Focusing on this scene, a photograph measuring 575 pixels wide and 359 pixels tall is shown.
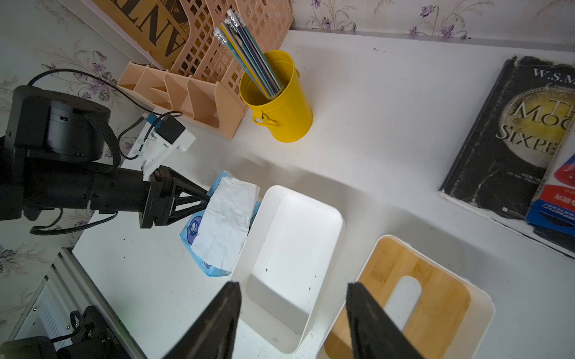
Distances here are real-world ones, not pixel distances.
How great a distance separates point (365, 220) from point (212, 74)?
1.375ft

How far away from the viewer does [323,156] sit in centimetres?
36.6

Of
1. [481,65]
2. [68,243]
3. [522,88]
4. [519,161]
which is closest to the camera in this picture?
[519,161]

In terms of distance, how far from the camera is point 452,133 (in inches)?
12.07

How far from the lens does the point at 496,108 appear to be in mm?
281

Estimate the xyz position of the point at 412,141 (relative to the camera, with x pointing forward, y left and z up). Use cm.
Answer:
(32.2, -19.7, 5.5)

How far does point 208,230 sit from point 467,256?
0.363 metres

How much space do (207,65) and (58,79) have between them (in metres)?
0.329

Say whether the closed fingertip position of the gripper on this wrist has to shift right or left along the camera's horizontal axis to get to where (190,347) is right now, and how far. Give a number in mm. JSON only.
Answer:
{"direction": "left", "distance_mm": 31}

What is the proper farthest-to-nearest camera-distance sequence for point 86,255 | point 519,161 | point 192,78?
point 86,255, point 192,78, point 519,161

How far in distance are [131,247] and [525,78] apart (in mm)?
760

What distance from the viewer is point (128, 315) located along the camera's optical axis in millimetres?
407

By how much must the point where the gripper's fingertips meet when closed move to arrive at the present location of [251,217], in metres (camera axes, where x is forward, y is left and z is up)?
(0.222, 0.061, -0.007)

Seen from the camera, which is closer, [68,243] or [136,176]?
[136,176]

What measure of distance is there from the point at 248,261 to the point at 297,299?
9.5 cm

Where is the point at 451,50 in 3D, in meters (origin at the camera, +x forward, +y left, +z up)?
(0.343, -0.277, 0.203)

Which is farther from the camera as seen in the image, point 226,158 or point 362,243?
point 226,158

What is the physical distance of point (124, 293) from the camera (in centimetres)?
42.6

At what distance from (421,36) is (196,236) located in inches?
21.21

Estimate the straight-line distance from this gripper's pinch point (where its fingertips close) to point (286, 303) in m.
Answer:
0.256

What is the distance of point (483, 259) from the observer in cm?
25.5

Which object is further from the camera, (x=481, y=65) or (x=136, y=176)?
(x=481, y=65)

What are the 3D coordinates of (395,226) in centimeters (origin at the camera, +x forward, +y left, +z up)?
(29.7, -15.6, -6.6)

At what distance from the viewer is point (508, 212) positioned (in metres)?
0.245

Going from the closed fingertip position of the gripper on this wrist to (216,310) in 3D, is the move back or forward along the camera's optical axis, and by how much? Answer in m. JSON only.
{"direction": "back", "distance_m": 0.019}

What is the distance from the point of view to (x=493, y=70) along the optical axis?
1.025 ft

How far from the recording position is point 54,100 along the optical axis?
198mm
